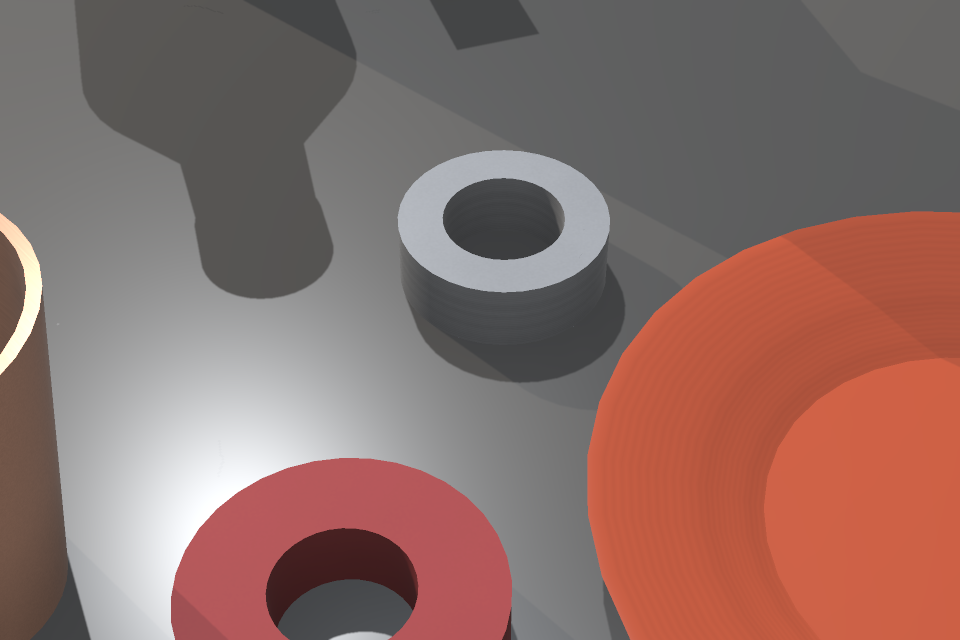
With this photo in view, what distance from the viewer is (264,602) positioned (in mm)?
332

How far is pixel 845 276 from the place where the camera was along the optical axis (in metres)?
0.409

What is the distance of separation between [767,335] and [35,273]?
182 mm

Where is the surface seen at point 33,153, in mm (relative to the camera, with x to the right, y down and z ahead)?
(-130, -49, 464)

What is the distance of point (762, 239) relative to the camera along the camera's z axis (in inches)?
17.25

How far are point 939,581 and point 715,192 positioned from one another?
141 millimetres

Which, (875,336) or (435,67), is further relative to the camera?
(435,67)

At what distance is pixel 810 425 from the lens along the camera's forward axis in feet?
1.265

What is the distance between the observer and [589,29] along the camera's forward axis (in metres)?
0.507

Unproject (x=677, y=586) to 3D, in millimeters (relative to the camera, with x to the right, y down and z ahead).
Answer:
(42, 57, 342)

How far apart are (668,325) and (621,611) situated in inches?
3.38

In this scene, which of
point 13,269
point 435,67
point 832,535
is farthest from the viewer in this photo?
point 435,67

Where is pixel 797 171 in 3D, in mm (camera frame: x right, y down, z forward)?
(91, -43, 458)

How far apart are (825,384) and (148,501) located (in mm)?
167

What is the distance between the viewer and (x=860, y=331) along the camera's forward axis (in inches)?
15.83

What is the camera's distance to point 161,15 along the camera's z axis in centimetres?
51.3

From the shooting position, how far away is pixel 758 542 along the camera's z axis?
36.0 centimetres

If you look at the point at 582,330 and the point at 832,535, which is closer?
the point at 832,535

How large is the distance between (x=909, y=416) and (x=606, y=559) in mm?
94

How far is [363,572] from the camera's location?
1.169 ft

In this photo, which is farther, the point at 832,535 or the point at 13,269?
the point at 832,535

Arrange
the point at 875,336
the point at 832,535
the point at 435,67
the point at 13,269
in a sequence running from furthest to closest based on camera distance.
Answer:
1. the point at 435,67
2. the point at 875,336
3. the point at 832,535
4. the point at 13,269

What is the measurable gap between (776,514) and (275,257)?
15.4cm
